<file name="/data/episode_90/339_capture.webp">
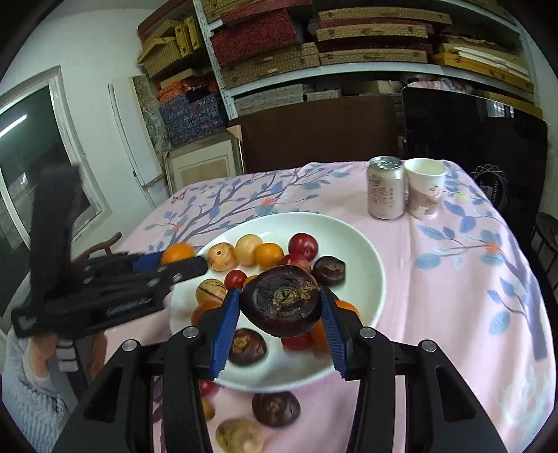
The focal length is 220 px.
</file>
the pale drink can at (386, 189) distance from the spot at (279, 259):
18.8 centimeters.
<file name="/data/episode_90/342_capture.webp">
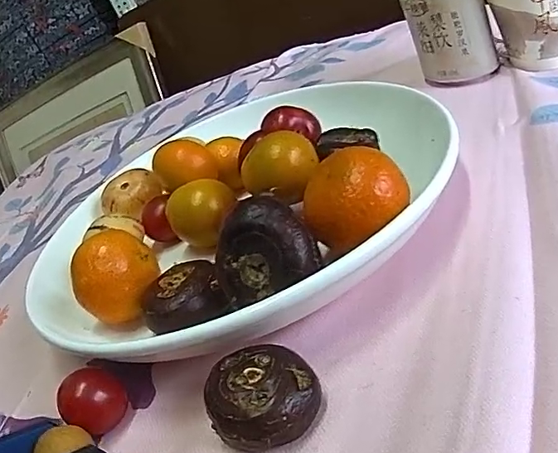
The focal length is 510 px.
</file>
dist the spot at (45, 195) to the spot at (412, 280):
48.4 centimeters.
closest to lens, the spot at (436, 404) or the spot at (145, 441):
The spot at (436, 404).
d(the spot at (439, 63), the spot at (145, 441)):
33.6 centimeters.
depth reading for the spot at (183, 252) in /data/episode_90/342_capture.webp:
29.3 centimeters.
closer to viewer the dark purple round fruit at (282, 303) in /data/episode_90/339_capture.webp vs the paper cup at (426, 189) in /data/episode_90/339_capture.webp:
The dark purple round fruit.
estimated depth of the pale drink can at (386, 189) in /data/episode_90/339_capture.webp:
28.4 centimeters.
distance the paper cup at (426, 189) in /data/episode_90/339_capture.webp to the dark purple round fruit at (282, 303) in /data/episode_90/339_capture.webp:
27.9 centimeters.
